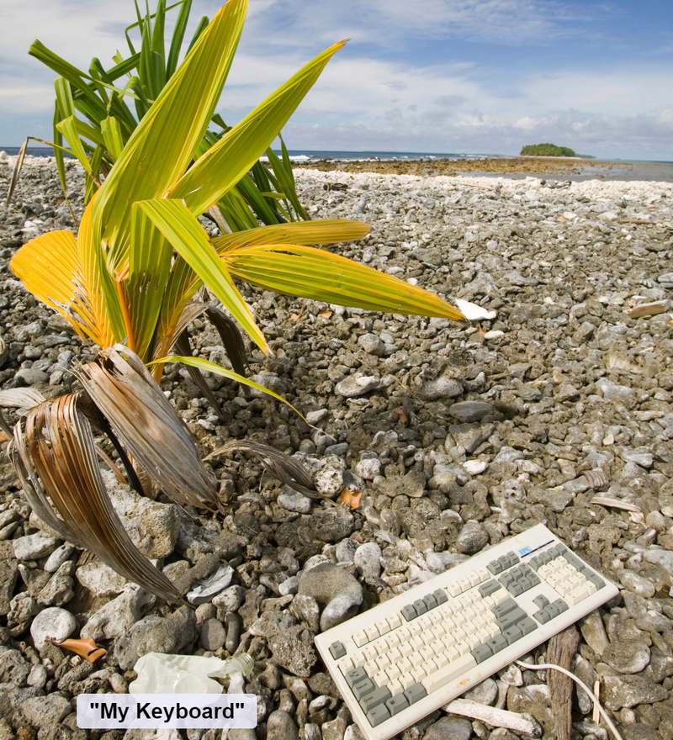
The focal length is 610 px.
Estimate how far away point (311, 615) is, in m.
1.086
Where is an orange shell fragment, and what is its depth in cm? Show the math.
Pixel: (83, 648)
Endpoints: (55, 642), (104, 654)
Apparent size = √((104 - 55)² + (654 - 642)²) = 50 px
Real size ≈ 8.6 cm
Distance from the camera = focal length × real size / apparent size = 610 × 8.6 / 50 = 104.9 cm
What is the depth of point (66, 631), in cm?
105.4
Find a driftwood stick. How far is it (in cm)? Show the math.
Pixel: (490, 716)
Endpoints: (447, 704), (535, 728)
Apparent size = √((535 - 447)² + (728 - 704)²) = 91 px
Real size ≈ 14.7 cm
Distance from the camera = focal length × real size / apparent size = 610 × 14.7 / 91 = 98.5 cm
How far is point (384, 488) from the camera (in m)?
1.376
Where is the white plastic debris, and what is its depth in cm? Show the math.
Pixel: (184, 673)
Endpoints: (129, 684), (253, 666)
Apparent size = √((253 - 129)² + (684 - 666)²) = 125 px
Real size ≈ 20.6 cm
Distance from the camera = focal length × real size / apparent size = 610 × 20.6 / 125 = 100.5 cm
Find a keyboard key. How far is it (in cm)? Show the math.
Pixel: (448, 673)
Endpoints: (424, 688), (473, 658)
Apparent size = √((473 - 424)² + (688 - 658)²) = 57 px
Real size ≈ 9.5 cm
Distance from the camera = focal length × real size / apparent size = 610 × 9.5 / 57 = 101.7 cm
